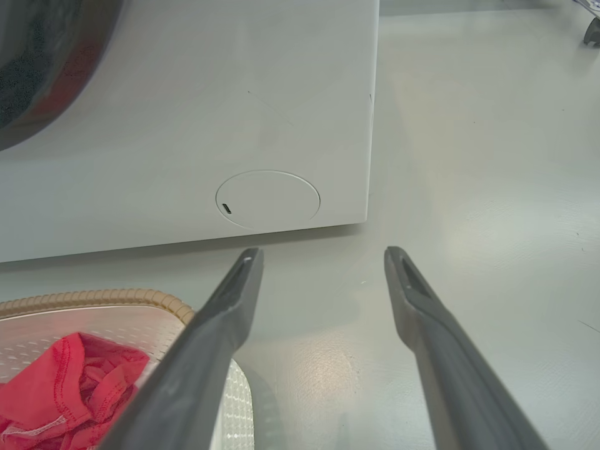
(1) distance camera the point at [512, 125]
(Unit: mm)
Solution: ~457 mm
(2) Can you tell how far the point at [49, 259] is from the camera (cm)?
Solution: ~45.8 cm
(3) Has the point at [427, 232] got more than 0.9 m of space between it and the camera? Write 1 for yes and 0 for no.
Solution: 0
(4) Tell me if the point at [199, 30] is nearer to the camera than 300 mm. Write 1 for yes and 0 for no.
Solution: 1
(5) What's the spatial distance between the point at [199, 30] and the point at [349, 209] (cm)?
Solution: ~21.7 cm
